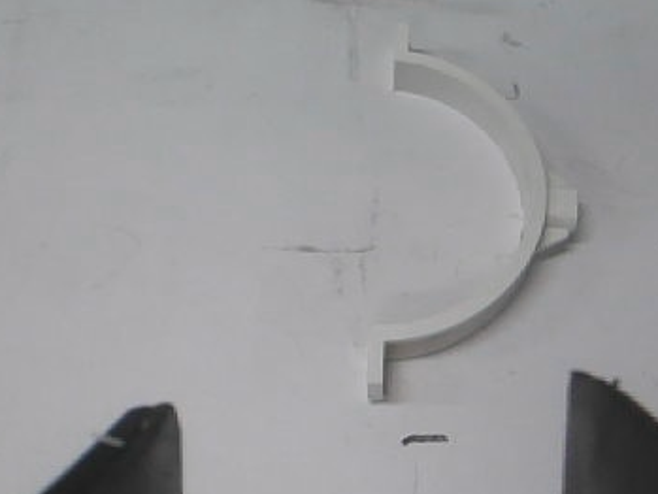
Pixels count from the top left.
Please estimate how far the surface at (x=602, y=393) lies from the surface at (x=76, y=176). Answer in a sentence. The segment joining the surface at (x=602, y=393) and the surface at (x=76, y=176) has a length of 292 millimeters.
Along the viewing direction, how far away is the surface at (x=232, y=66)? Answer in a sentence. The camera sees the surface at (x=232, y=66) at a depth of 389 millimeters.
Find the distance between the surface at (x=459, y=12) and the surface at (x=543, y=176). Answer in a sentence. In the real scene, the surface at (x=459, y=12) and the surface at (x=543, y=176) are separated by 97 millimeters, point to point.
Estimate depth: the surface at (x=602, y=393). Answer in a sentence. The camera sees the surface at (x=602, y=393) at a depth of 112 millimeters.
